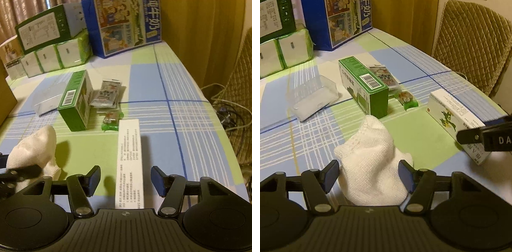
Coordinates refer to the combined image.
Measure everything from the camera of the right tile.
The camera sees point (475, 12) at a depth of 514 mm.
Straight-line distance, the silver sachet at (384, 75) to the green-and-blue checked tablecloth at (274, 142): 226 mm.
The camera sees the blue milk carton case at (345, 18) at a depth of 404 mm.
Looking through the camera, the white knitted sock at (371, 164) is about 136 mm away.
